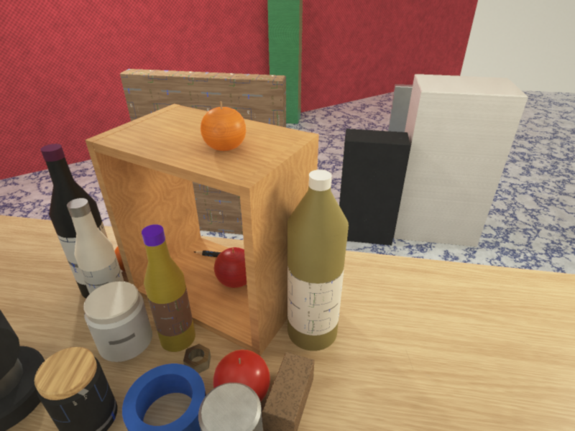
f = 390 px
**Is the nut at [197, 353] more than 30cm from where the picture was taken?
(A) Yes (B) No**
A

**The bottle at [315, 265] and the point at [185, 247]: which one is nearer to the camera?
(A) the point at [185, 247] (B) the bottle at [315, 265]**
B

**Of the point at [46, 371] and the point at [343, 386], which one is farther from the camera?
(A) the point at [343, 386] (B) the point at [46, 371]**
A

